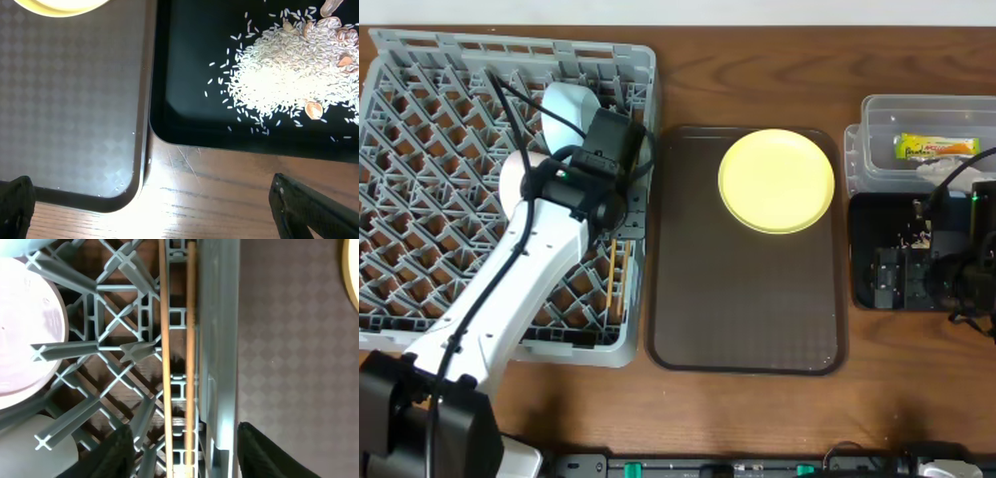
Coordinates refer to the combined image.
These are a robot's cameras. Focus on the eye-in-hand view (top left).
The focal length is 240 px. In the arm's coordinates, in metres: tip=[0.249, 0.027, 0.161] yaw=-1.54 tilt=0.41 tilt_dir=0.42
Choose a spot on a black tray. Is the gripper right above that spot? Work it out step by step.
Black tray: at (209, 117)
Where the gripper would land: (173, 133)
Error right in the picture ~ 0.039 m
Error up in the picture ~ 0.017 m
Picture right, in the arm's axes = (cos(yaw), sin(yaw)) = (cos(-1.54), sin(-1.54)) = (0.031, -1.000)
Picture up, in the arm's axes = (-sin(yaw), cos(yaw)) = (1.000, 0.031)
Move = error right * picture right + error up * picture up = 0.039 * (0.031, -1.000) + 0.017 * (1.000, 0.031) = (0.018, -0.038) m
Target = tip + move = (0.249, 0.027) + (0.018, -0.038) = (0.267, -0.011) m
Distance to move = sqrt(0.018**2 + (-0.038)**2) = 0.042 m
Lined up (within 0.02 m)? 0.042 >= 0.02, so no
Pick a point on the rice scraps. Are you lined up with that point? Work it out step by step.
Rice scraps: at (289, 73)
Where the gripper would land: (173, 133)
Error right in the picture ~ 0.115 m
Error up in the picture ~ 0.063 m
Picture right, in the arm's axes = (cos(yaw), sin(yaw)) = (cos(-1.54), sin(-1.54)) = (0.031, -1.000)
Picture up, in the arm's axes = (-sin(yaw), cos(yaw)) = (1.000, 0.031)
Move = error right * picture right + error up * picture up = 0.115 * (0.031, -1.000) + 0.063 * (1.000, 0.031) = (0.067, -0.113) m
Target = tip + move = (0.249, 0.027) + (0.067, -0.113) = (0.316, -0.086) m
Distance to move = sqrt(0.067**2 + (-0.113)**2) = 0.131 m
Lined up (within 0.02 m)? 0.131 >= 0.02, so no
